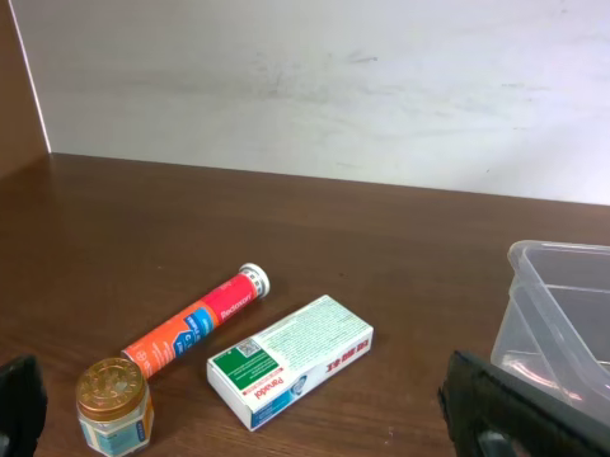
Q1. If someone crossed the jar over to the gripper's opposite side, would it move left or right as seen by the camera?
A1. right

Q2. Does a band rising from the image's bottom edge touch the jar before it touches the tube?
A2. yes

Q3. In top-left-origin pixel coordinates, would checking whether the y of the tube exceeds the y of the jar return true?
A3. no

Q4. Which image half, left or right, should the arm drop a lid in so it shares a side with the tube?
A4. left

